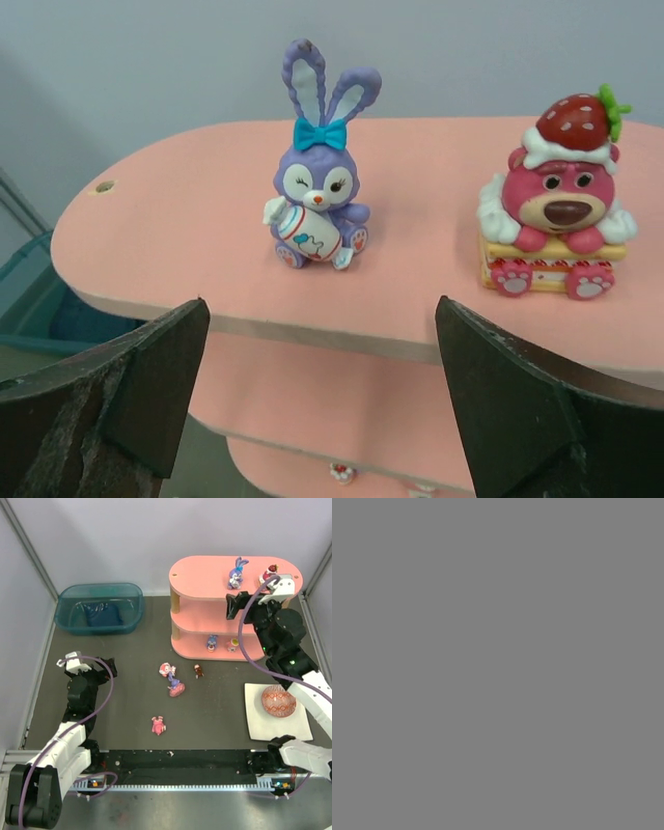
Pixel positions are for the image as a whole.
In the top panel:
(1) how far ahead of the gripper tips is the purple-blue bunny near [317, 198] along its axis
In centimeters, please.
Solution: 5 centimetres
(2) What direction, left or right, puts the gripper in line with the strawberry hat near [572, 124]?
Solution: right
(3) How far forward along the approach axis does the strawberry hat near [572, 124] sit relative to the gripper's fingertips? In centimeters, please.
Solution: 3 centimetres
